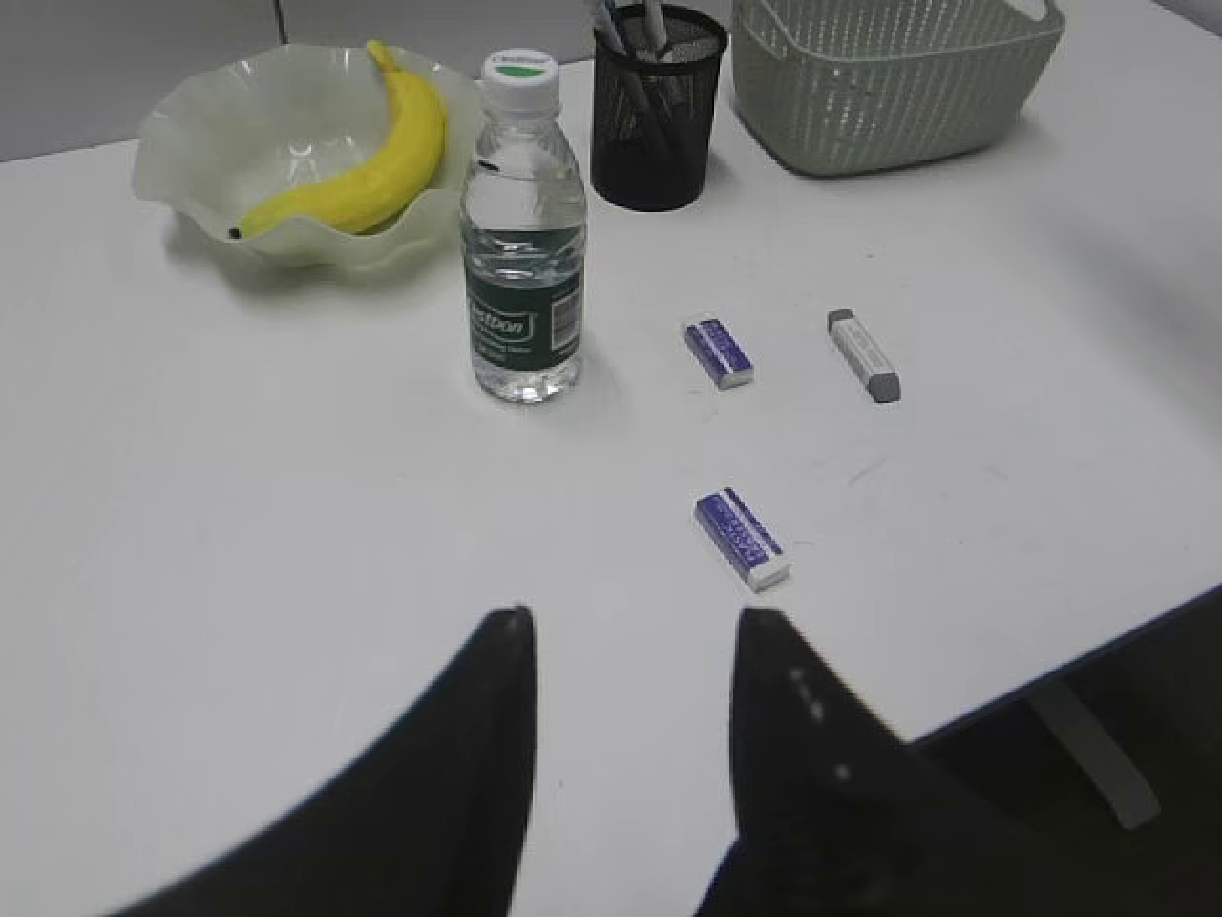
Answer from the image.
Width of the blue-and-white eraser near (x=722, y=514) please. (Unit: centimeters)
2.2 cm
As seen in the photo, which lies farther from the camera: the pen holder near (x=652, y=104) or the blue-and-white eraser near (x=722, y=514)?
the pen holder
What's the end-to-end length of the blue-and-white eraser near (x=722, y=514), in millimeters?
50 mm
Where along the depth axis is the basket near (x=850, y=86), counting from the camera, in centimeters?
58.3 cm
